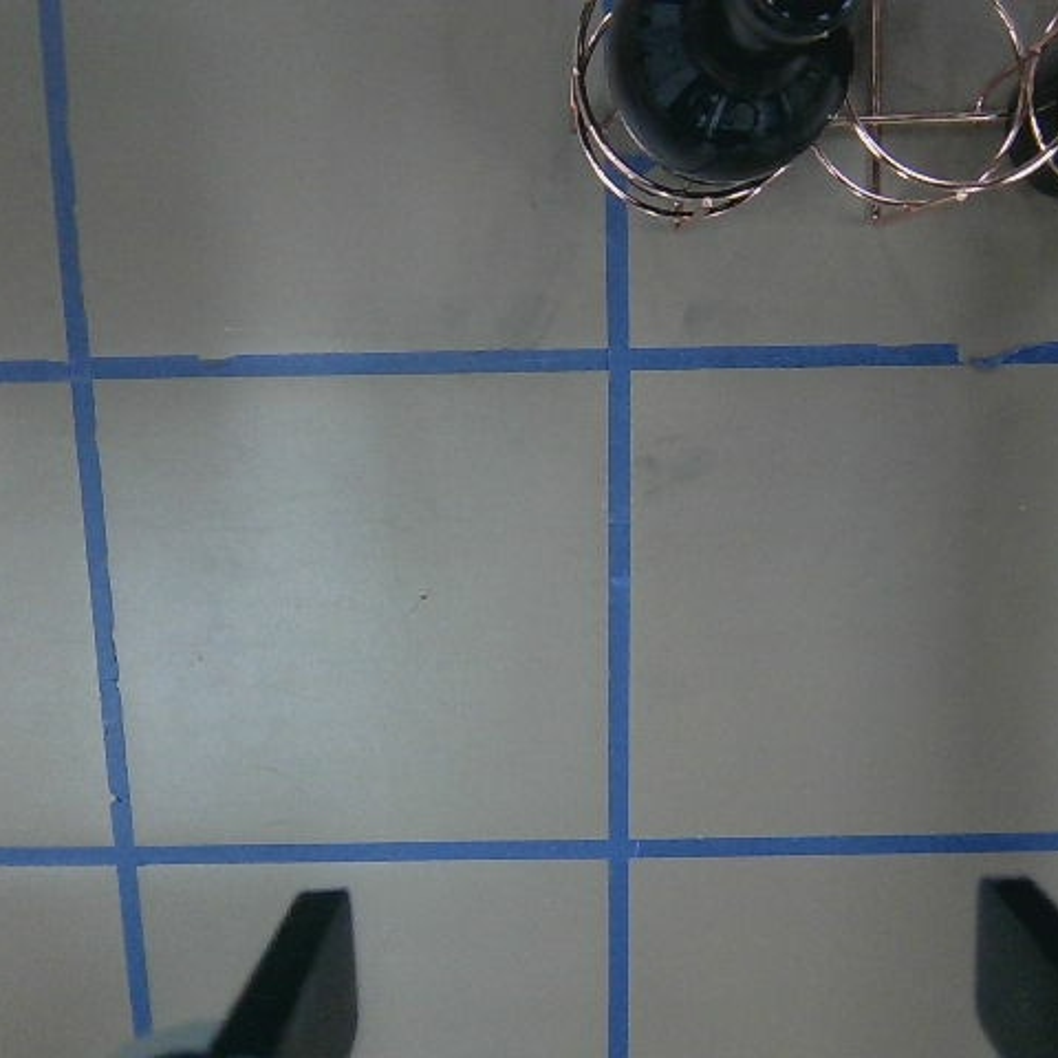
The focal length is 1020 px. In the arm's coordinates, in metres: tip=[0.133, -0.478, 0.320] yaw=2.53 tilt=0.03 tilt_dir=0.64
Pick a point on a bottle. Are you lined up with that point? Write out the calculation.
Bottle: at (726, 87)
Going straight down, the gripper lands at: (617, 568)
Offset right in the picture ≈ 0.026 m
Offset up in the picture ≈ 0.161 m
Picture right, in the arm's axes = (cos(yaw), sin(yaw)) = (cos(2.53), sin(2.53)) = (-0.819, 0.574)
Picture up, in the arm's axes = (-sin(yaw), cos(yaw)) = (-0.574, -0.819)
Move = offset right · picture right + offset up · picture up = 0.026 · (-0.819, 0.574) + 0.161 · (-0.574, -0.819) = (-0.114, -0.117) m
Target = tip + move = (0.133, -0.478) + (-0.114, -0.117) = (0.019, -0.595) m
Distance to move = √((-0.114)² + (-0.117)²) = 0.163 m
Lined up (within 0.02 m)? 0.163 ≥ 0.02, so no
